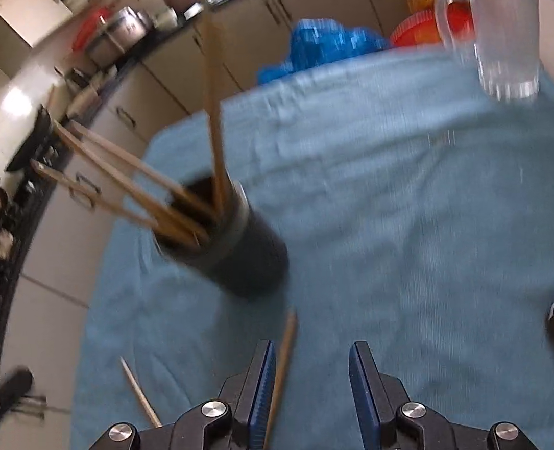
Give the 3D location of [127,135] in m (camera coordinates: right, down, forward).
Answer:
(-0.672, -0.416, 1.264)

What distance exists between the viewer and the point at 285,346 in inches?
9.76

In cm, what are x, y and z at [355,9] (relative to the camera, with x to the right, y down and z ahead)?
(29.1, -91.4, 105.5)

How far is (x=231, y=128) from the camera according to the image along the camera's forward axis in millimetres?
478

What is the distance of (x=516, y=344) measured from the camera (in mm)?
163

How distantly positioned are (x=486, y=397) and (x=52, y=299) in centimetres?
114.2

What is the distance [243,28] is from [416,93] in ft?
3.821

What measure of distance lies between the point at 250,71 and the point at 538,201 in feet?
4.752

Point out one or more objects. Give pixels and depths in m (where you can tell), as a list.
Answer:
- dark cylindrical holder (239, 248): 0.238 m
- glass mug (504, 43)

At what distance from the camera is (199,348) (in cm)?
29.2

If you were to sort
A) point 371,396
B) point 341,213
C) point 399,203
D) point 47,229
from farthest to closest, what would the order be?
point 47,229 > point 341,213 > point 399,203 > point 371,396

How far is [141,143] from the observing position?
52.77 inches

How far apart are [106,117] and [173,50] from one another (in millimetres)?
463

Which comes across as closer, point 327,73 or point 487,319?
point 487,319

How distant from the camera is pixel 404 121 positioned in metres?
0.321

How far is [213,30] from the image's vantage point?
0.537 ft

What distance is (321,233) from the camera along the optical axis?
0.295 m
